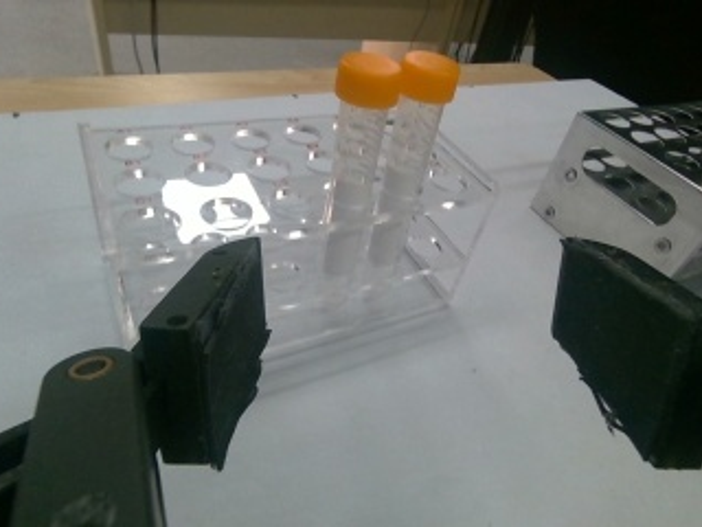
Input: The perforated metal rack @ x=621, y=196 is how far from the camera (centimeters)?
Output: 27.9
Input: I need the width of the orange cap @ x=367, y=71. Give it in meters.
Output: 0.019
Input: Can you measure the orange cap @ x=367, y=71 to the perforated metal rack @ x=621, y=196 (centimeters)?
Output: 20.4
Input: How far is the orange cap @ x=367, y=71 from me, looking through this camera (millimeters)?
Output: 144
